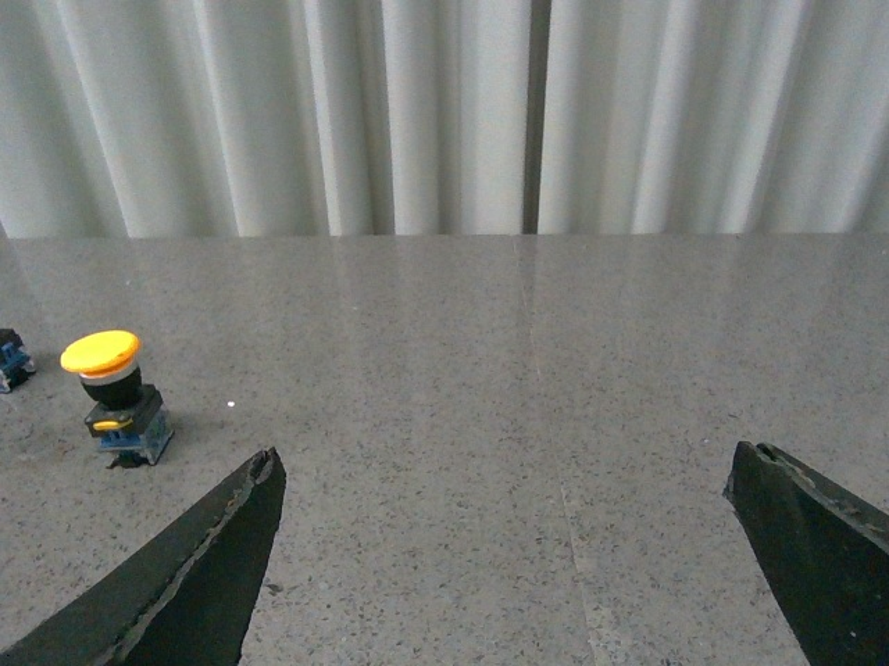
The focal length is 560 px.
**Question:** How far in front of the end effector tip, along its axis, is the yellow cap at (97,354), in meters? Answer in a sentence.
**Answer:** It's 0.179 metres.

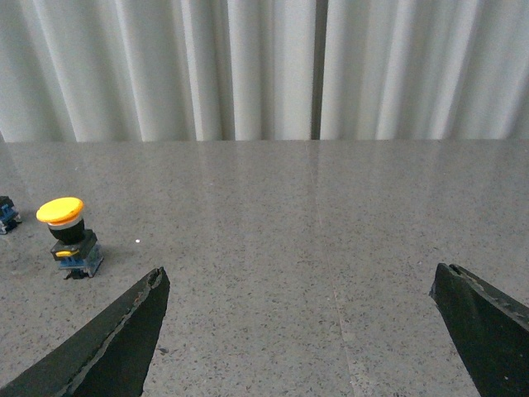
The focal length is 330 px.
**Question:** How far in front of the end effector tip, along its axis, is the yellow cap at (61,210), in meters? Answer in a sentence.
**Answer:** It's 0.181 metres.

